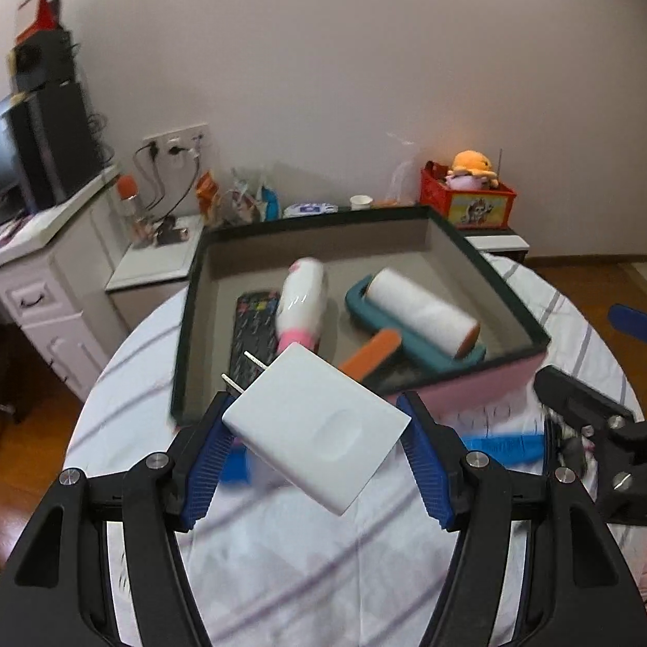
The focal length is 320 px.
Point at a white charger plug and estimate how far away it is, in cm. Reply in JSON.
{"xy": [320, 427], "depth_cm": 9.4}
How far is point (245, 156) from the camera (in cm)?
100.1
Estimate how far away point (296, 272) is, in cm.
28.0
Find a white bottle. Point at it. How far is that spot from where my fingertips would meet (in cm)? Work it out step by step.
Where the fingertips would meet: pixel (312, 397), depth ≈ 13.1 cm
White bottle: pixel (302, 301), depth ≈ 25.8 cm
Forward = object depth - fingertip depth = 25.8 - 13.1 = 12.7 cm
Right of the fingertips ≈ -0.8 cm
Down from the fingertips ≈ -4.5 cm
Straight-line distance = √(forward² + right² + down²) = √(12.7² + (-0.8)² + (-4.5)²) = 13.5 cm
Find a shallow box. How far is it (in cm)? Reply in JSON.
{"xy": [412, 240], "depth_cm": 38.1}
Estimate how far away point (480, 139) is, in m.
0.986
